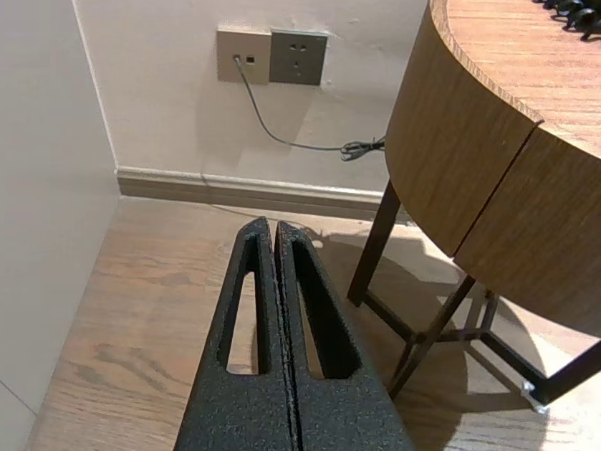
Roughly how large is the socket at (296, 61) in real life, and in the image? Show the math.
Real size ≈ 8.1 cm
Edges: (295, 83), (299, 31)
Size in pixels = √((299 - 295)² + (83 - 31)²) = 52 px
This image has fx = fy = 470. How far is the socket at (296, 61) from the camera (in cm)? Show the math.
Depth = focal length × real size / size in pixels = 470 × 8.1 / 52 = 73.2 cm
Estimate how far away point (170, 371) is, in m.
0.788
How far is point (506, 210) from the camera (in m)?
0.351
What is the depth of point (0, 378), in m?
0.633
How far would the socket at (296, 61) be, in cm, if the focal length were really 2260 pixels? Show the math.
Depth = focal length × real size / size in pixels = 2260 × 8.1 / 52 = 352.0 cm
